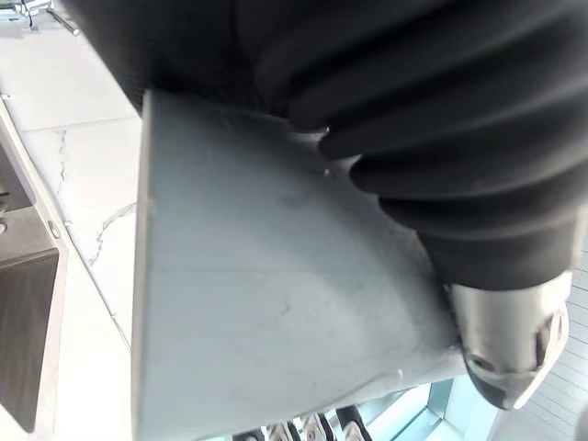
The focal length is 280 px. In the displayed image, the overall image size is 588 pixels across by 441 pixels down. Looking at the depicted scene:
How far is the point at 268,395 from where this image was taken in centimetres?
6.3

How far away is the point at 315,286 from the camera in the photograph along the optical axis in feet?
0.227

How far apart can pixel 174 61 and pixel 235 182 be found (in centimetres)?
2.9

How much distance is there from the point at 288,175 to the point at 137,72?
41mm

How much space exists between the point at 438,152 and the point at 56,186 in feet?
2.105

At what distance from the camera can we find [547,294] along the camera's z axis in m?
0.066

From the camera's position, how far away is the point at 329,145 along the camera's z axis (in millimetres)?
62

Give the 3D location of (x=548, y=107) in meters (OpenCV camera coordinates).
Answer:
(0.041, -0.020, 0.046)

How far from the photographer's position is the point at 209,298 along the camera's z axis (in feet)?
0.200

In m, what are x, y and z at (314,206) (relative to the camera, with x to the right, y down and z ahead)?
(0.003, -0.006, 0.070)

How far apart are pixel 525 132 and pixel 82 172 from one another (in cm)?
63.9

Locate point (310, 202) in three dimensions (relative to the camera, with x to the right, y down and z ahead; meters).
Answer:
(0.002, -0.006, 0.069)

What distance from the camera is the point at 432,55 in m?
0.046

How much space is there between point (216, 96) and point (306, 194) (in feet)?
0.102

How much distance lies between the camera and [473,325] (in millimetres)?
75

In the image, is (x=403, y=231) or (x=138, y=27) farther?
(x=403, y=231)

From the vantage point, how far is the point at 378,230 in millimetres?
76

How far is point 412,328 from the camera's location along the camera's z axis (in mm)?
79
